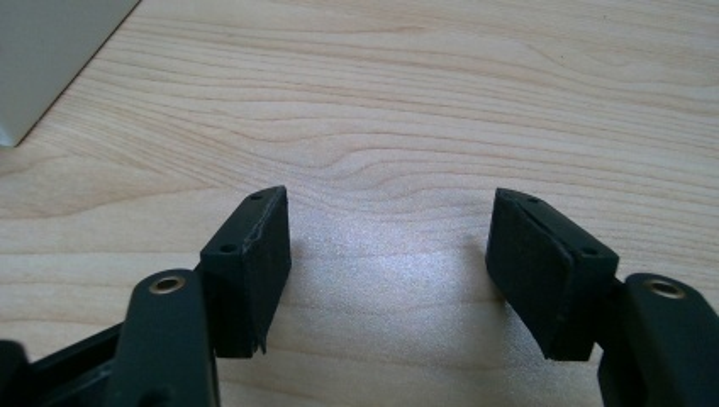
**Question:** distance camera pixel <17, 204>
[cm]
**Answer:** Around 11.6 centimetres

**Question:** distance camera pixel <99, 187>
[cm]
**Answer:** Around 11.9 centimetres

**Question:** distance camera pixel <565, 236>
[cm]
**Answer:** Around 7.0 centimetres

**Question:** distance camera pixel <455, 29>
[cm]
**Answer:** Around 15.8 centimetres

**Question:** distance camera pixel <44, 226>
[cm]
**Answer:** Around 11.2 centimetres

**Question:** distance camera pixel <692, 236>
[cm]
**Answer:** Around 11.1 centimetres

